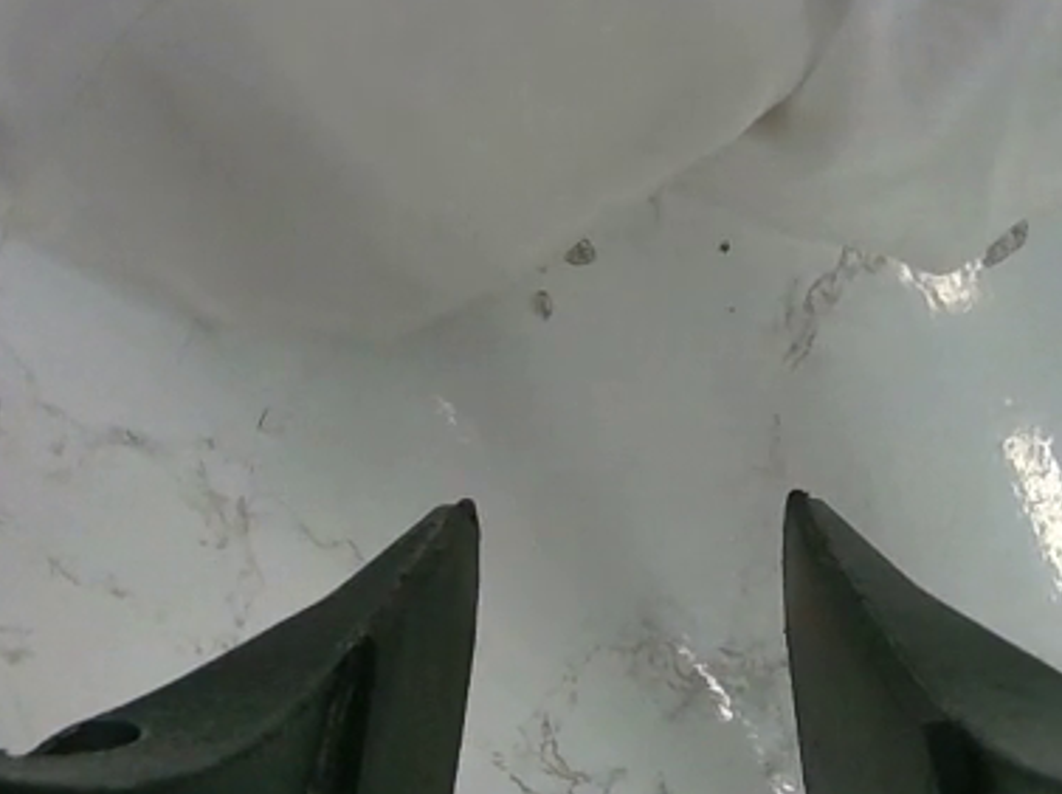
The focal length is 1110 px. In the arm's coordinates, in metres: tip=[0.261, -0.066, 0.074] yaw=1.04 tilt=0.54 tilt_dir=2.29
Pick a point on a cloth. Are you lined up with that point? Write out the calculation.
Cloth: at (294, 12)
Going straight down, the gripper lands at: (565, 356)
Gap right in the picture ≈ -0.043 m
Gap up in the picture ≈ 0.063 m
Picture right, in the arm's axes = (cos(yaw), sin(yaw)) = (cos(1.04), sin(1.04)) = (0.506, 0.862)
Picture up, in the arm's axes = (-sin(yaw), cos(yaw)) = (-0.862, 0.506)
Move = gap right * picture right + gap up * picture up = -0.043 * (0.506, 0.862) + 0.063 * (-0.862, 0.506) = (-0.076, -0.005) m
New position = tip + move = (0.261, -0.066) + (-0.076, -0.005) = (0.185, -0.071) m
Distance to move = sqrt((-0.076)^2 + (-0.005)^2) = 0.076 m
Lined up (within 0.02 m)? 0.076 >= 0.02, so no
